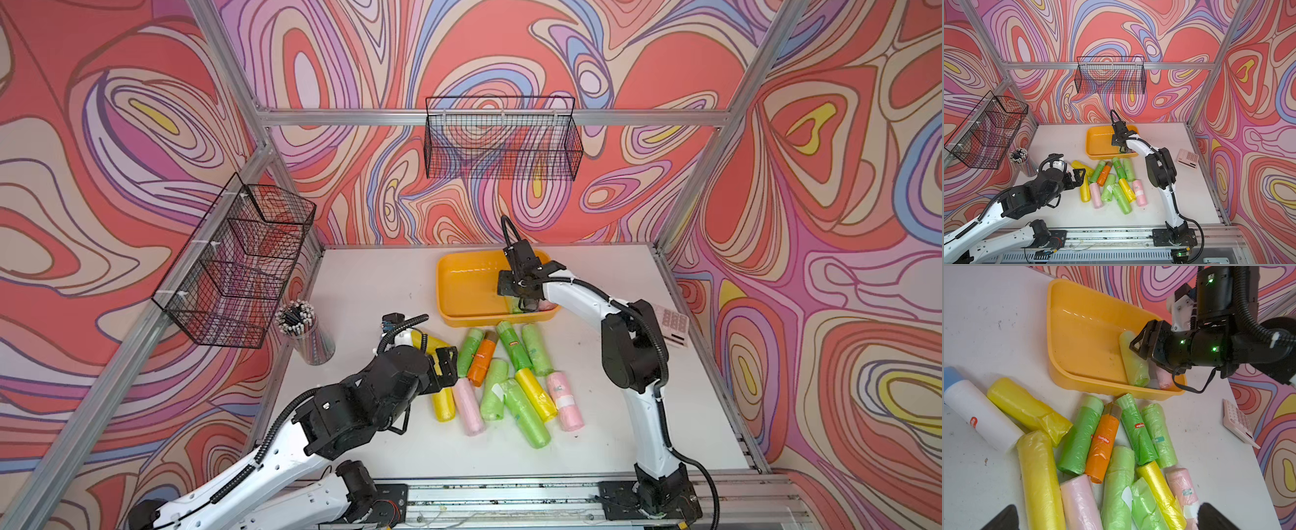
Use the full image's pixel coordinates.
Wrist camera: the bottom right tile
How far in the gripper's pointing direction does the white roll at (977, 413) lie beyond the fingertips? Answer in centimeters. 17.3 cm.
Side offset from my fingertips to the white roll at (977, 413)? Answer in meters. It's 0.186 m to the left.
